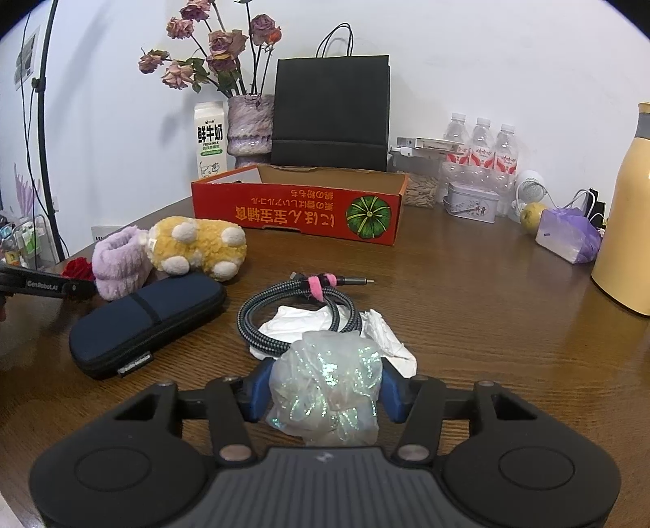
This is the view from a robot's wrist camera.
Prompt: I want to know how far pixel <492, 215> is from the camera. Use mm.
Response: 542

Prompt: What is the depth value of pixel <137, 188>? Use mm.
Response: 886

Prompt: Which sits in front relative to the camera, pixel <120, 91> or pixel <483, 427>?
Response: pixel <483, 427>

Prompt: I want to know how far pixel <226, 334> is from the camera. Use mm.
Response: 226

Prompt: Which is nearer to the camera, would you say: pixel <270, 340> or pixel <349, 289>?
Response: pixel <270, 340>

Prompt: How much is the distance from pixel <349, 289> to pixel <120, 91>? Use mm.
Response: 1120

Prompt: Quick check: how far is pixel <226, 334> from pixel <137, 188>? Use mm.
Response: 983

